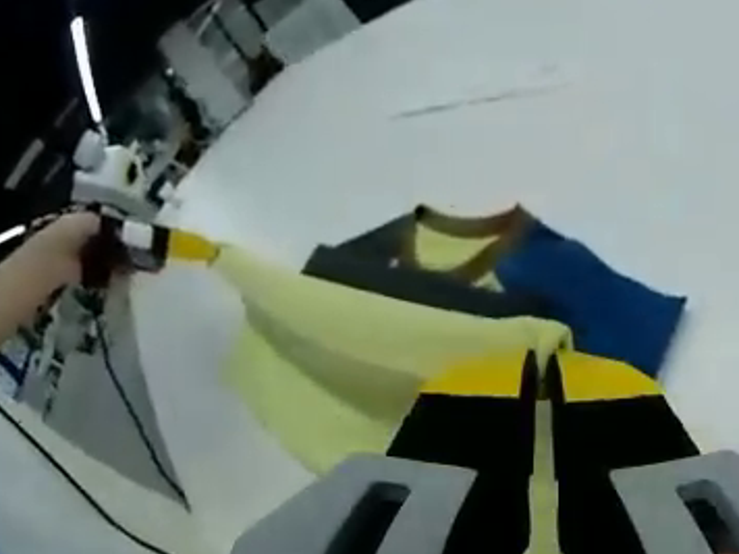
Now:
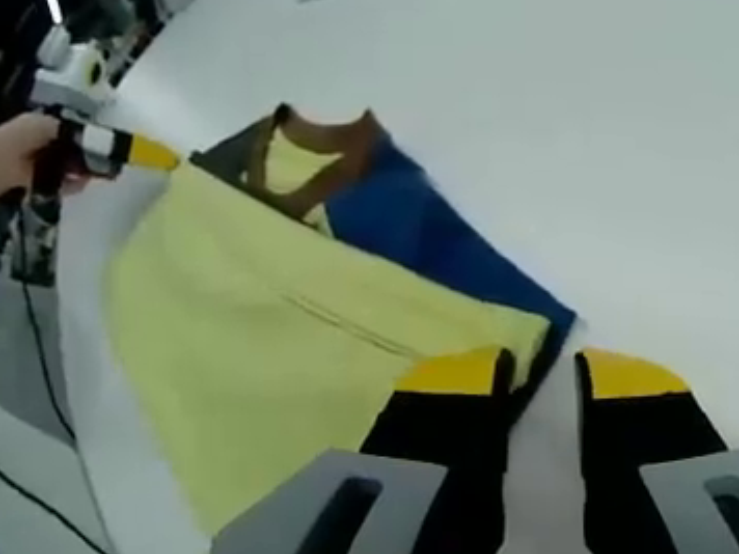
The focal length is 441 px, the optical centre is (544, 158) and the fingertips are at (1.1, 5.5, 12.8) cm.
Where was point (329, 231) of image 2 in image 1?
[501, 290]
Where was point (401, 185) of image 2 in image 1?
[561, 252]
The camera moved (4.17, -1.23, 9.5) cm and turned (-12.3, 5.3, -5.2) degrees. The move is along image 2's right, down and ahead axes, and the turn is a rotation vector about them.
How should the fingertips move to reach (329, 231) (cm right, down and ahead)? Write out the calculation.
In image 1: (501, 290)
Lens distortion: too large to triangulate
Estimated depth ≈ 18.1 cm
Right of the camera ≈ -9.7 cm
Down from the camera ≈ 3.3 cm
From the fingertips = (right, down, depth) - fingertips = (-9.7, 3.3, 18.1) - (1.1, 5.5, 12.8) = (-10.8, -2.2, 5.3) cm
Would closing now pinch that exact spot? no
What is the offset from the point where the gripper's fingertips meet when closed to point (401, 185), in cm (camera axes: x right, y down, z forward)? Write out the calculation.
In image 1: (561, 252)
Lens distortion: small
Without the rotation = (561, 252) rotated by (12.3, -5.3, 5.2) degrees = (516, 155)
Shift in x = 516 - 401 = 115 px
Pixels from centre = 516 - 544 = -28 px
Depth = (focal length * move right - pixels from centre * move ahead) / shift = (441 * 4.17 - (-28) * 9.5) / 115 = (1838.97 - (-266)) / 115 = 2104.97 / 115 = 18.3 cm
Right of the camera ≈ -6.1 cm
Down from the camera ≈ 1.2 cm
From the fingertips = (right, down, depth) - fingertips = (-6.1, 1.2, 18.3) - (1.1, 5.5, 12.8) = (-7.2, -4.3, 5.5) cm
Would closing now pinch that exact spot? no
